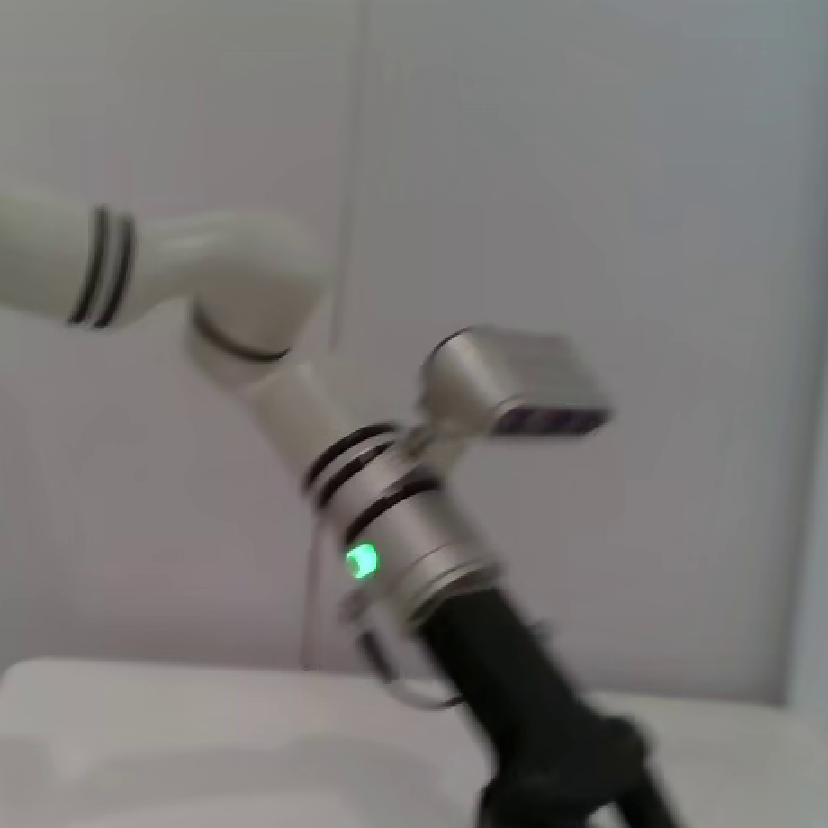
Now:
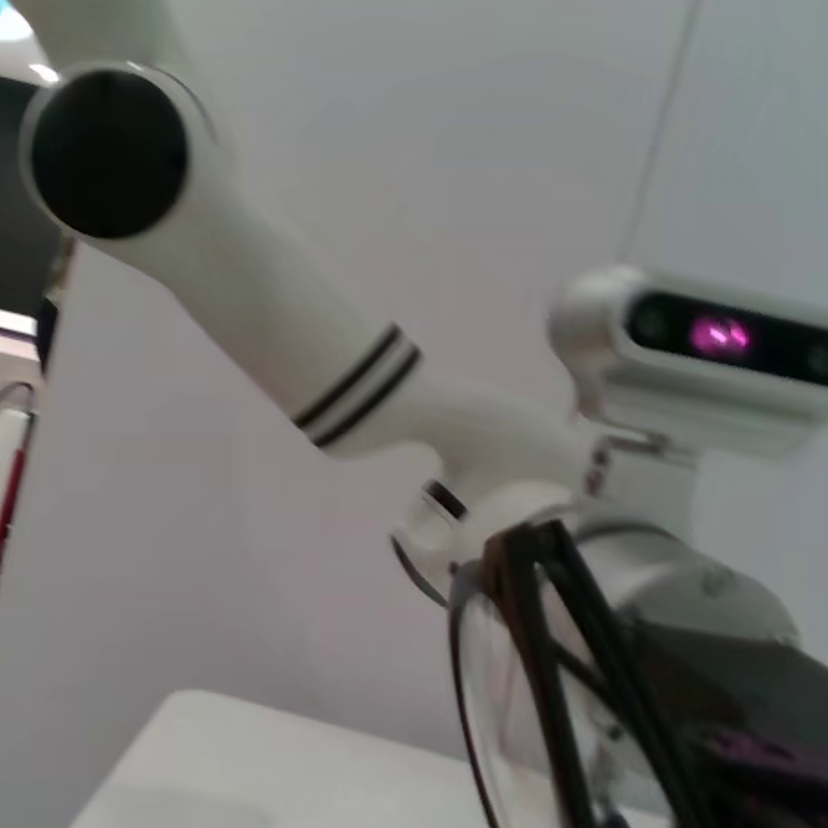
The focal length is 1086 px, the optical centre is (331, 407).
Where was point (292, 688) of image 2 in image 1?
[125, 639]
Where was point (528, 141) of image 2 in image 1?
[254, 98]
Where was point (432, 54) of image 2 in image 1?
[151, 26]
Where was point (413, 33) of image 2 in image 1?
[129, 7]
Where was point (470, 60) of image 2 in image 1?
[188, 27]
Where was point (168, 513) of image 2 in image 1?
out of view
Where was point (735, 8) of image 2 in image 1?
out of view
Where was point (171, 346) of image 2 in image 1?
out of view
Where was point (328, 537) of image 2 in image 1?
[135, 494]
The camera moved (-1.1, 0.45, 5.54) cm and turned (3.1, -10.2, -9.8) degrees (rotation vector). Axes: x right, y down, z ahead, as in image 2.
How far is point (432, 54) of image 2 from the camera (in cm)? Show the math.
In image 1: (151, 26)
Lens distortion: small
Without the rotation = (151, 26) rotated by (-3.1, 10.2, 9.8) degrees = (407, 86)
Disparity in y = 86 - 54 = 32 px
Pixels from centre = 86 - 407 = -321 px
Depth = (focal length * move down - pixels from centre * move ahead) / disparity = (1086 * 0.45 - (-321) * 5.54) / 32 = (488.7 - (-1778.34)) / 32 = 2267.04 / 32 = 70.8 cm
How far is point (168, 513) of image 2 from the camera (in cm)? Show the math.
In image 1: out of view, so can't triangulate
Depth by eye ≈ 72.0 cm
